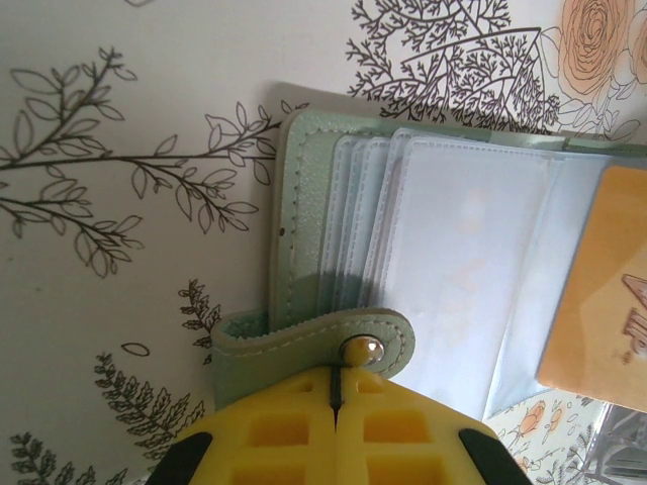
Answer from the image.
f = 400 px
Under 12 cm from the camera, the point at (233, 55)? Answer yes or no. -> Yes.
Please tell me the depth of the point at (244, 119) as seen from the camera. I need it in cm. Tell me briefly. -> Estimated at 7.1 cm.
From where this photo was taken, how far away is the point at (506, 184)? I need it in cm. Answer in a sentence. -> The camera is 10.6 cm from the point at (506, 184).
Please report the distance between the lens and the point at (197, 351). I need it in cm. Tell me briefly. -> Somewhere near 8.0 cm.
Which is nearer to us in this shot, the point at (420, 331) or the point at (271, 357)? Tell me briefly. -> Closer: the point at (271, 357)
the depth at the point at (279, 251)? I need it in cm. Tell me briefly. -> Somewhere near 7.8 cm.
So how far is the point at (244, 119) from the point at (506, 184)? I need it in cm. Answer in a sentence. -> That's roughly 7.3 cm.
